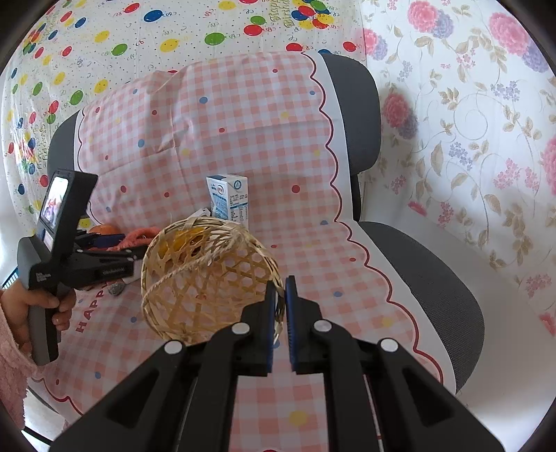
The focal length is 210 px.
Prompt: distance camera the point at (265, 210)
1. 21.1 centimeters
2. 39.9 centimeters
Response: 2. 39.9 centimeters

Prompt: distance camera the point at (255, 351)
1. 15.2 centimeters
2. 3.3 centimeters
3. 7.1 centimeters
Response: 3. 7.1 centimeters

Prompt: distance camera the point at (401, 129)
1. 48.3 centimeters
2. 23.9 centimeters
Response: 1. 48.3 centimeters

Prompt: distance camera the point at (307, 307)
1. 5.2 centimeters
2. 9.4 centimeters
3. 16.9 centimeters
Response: 2. 9.4 centimeters

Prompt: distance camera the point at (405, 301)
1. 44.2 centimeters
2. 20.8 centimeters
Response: 2. 20.8 centimeters

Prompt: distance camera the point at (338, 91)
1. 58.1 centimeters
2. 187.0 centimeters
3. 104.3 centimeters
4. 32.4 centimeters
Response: 4. 32.4 centimeters

